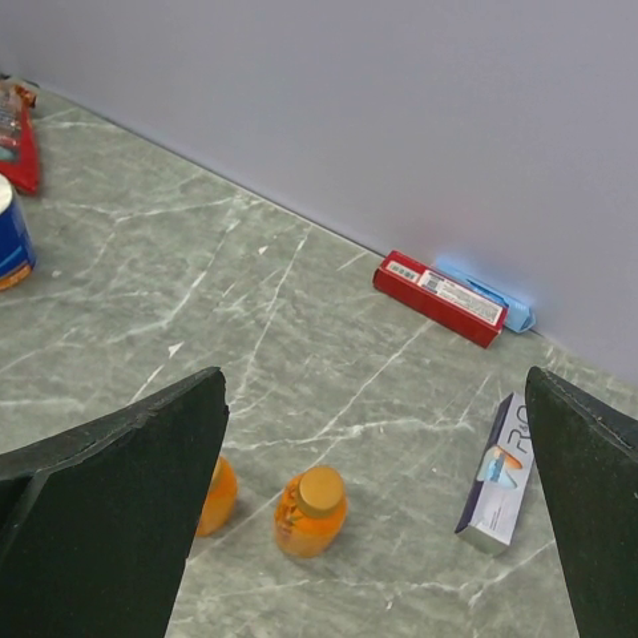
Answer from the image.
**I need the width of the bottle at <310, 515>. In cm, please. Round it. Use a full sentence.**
To grasp the bottle at <310, 515>, the gripper must open about 6 centimeters.

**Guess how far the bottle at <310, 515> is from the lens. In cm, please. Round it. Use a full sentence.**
The z-distance from the camera to the bottle at <310, 515> is 44 centimeters.

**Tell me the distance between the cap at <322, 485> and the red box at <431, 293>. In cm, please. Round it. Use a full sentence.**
The segment joining the cap at <322, 485> and the red box at <431, 293> has a length of 34 centimeters.

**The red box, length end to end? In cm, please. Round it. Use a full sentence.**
At full length, the red box measures close to 19 centimeters.

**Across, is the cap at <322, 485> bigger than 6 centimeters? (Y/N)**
N

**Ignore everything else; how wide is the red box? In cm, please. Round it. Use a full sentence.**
The red box measures 6 centimeters across.

